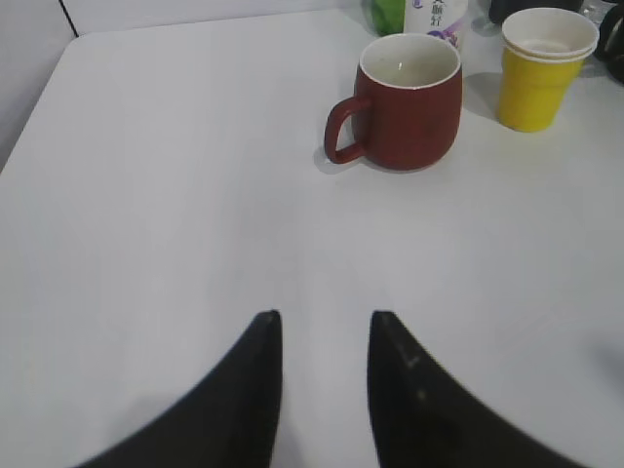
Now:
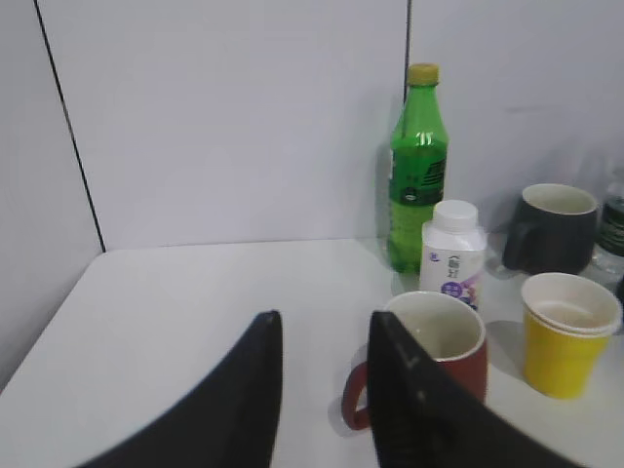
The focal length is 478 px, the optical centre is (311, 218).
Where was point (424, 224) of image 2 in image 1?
out of view
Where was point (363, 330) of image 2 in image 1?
[345, 91]
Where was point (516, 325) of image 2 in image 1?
[495, 75]
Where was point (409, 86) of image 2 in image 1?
out of view
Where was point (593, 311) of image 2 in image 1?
[571, 44]
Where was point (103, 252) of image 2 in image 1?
[76, 36]
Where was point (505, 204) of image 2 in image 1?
out of view
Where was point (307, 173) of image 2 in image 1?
out of view
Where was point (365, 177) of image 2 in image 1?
out of view
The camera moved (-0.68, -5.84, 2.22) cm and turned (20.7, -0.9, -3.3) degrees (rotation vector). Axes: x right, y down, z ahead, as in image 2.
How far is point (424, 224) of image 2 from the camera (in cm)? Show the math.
Match in image 1: out of view, so can't triangulate
Estimated depth ≈ 47.5 cm
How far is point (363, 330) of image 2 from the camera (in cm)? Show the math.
Match in image 1: (345, 91)
Lens distortion: small
With the camera's turn undone = (345, 91) rotated by (-20.7, 0.9, 3.3) degrees = (354, 269)
Disparity in y = 269 - 330 = -61 px
Pixels from centre = 269 - 218 = 51 px
Depth = (focal length * move down - pixels from centre * move ahead) / disparity = (478 * (-5.84) - 51 * 2.22) / (-61) = (-2791.52 - 113.22) / (-61) = -2904.74 / (-61) = 47.6 cm
